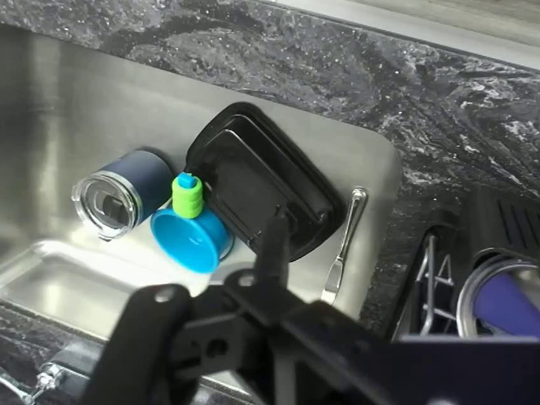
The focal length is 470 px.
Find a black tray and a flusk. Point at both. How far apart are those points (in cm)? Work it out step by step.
Black tray: pixel (245, 166), depth ≈ 57.1 cm
Flusk: pixel (148, 178), depth ≈ 60.9 cm
Difference in the image plane ≈ 13.5 cm
Depth difference = 60.9 - 57.1 = 3.8 cm
Straight-line distance = sqrt(difference in the image plane^2 + depth difference^2) = sqrt(13.5^2 + 3.8^2) = 14.0 cm
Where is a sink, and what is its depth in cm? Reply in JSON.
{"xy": [1, 139], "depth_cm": 64.0}
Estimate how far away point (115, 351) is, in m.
0.09
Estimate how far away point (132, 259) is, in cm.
75.1
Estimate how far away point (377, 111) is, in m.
0.42
